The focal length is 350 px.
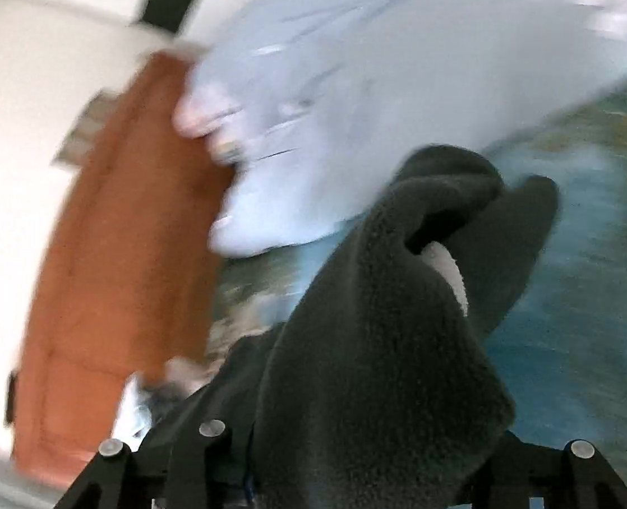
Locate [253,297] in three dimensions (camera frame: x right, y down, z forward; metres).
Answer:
(-0.144, 0.102, 0.810)

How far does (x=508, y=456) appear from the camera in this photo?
61 millimetres

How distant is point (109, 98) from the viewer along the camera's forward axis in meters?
1.188

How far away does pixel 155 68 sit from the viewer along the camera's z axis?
3.966ft

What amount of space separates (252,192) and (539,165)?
482mm

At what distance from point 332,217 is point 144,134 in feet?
3.041

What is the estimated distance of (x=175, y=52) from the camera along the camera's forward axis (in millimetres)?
1281

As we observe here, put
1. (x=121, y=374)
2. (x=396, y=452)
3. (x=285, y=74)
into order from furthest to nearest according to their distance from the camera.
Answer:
1. (x=121, y=374)
2. (x=285, y=74)
3. (x=396, y=452)

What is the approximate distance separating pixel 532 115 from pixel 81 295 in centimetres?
112.7

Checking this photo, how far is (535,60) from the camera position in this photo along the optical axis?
277 mm

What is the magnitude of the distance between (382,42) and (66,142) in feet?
4.039

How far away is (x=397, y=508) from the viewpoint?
2.13 inches

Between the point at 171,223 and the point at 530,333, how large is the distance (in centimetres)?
106.3

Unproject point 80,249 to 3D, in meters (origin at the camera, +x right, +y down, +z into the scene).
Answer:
(-0.729, -0.027, 0.897)

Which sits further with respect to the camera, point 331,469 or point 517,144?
point 517,144

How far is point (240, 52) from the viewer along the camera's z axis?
783 millimetres

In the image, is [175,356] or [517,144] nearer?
[517,144]

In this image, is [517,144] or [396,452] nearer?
[396,452]

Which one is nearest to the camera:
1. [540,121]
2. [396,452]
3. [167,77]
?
[396,452]

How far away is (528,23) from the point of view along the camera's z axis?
11.10 inches

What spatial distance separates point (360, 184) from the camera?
1.634 feet

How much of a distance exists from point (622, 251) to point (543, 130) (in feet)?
0.530

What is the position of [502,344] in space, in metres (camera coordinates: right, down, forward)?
(0.170, 0.080, 0.270)
